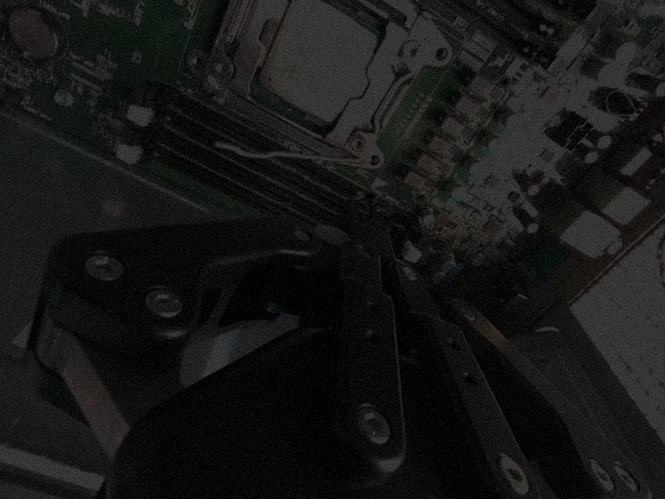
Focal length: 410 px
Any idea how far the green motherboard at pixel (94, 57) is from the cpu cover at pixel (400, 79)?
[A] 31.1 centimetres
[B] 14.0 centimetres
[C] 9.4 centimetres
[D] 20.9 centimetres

B

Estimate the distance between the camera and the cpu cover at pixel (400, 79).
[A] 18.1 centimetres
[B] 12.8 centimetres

A

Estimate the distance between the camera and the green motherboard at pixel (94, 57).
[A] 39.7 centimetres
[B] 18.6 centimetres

B

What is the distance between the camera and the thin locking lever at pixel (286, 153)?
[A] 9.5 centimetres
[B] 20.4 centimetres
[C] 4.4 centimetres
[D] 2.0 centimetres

B

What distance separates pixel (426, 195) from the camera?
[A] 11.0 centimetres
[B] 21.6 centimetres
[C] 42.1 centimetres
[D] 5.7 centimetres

B

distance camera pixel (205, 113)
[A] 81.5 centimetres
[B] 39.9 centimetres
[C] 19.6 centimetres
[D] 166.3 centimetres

C

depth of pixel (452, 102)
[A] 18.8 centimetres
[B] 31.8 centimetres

A

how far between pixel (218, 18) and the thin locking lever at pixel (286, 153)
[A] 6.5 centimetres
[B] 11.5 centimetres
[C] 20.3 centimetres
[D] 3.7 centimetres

A

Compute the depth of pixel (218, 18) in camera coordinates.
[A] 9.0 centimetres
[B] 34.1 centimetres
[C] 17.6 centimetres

C

